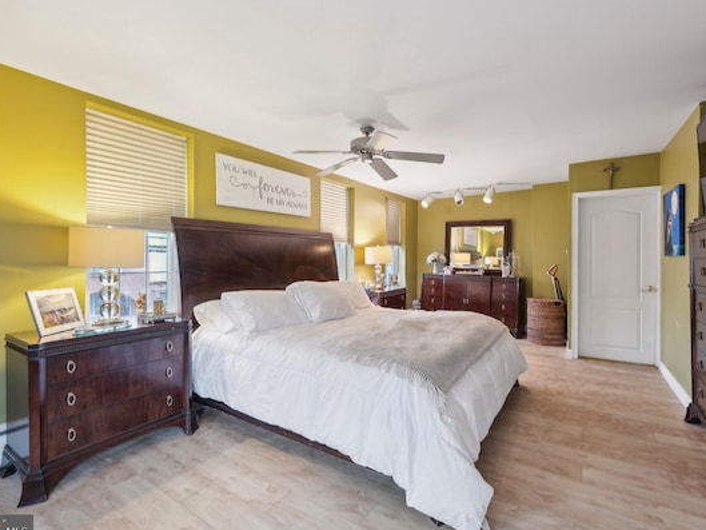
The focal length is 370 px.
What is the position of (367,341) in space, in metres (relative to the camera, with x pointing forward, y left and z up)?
(2.57, -0.10, -0.52)

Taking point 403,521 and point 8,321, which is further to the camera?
point 8,321

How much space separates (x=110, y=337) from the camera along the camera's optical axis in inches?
95.5

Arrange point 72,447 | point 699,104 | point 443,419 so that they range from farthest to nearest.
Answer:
point 699,104 → point 72,447 → point 443,419

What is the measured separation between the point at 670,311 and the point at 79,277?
538cm

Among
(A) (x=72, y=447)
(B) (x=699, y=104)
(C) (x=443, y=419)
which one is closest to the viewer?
(C) (x=443, y=419)

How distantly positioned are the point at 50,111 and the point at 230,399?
94.4 inches

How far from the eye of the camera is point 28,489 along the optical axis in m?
2.08

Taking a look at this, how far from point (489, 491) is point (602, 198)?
414 centimetres

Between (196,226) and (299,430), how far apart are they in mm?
2108

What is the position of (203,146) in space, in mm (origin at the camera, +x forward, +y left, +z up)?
(3606, 1421, 1136)

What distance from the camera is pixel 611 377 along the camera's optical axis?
3924mm

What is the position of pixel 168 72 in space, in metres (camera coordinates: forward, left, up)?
(2.54, 1.23, 1.29)

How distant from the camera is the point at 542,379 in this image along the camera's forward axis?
387cm

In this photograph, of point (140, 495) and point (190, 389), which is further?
point (190, 389)

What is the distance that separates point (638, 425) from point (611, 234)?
2.55 meters

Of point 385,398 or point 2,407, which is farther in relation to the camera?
point 2,407

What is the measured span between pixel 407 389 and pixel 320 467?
0.89 metres

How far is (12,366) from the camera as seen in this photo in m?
2.41

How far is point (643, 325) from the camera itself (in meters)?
4.33

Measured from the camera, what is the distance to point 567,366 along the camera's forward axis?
14.2 feet

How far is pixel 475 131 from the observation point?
3.52 m

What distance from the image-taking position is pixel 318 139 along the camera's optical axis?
12.4 feet
